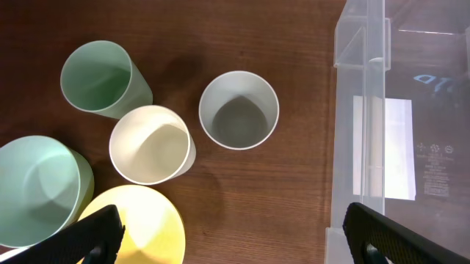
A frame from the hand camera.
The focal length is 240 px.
<question>If the teal cup located at column 46, row 173 and the white cup located at column 152, row 147 were accidentally swapped, on which side of the teal cup located at column 46, row 173 would the white cup located at column 152, row 147 then be, left or right?</question>
<answer>left</answer>
<question>In a left-right mirrored copy of this photo, which side shows the teal cup located at column 46, row 173, left or right?</question>
<answer>right</answer>
<question>If this picture were projected onto a translucent screen, which side would the container located at column 402, row 161 be on for someone watching from behind it: right or left?</question>
<answer>left</answer>
<question>Which of right or left would make the claim 'the white cup located at column 152, row 147 isn't on the gripper's ___' the truth, judging by the camera view?</question>
<answer>right</answer>
<question>To centre the yellow bowl located at column 154, row 241 in the photo, should the camera be panned left or right?</question>
<answer>left</answer>
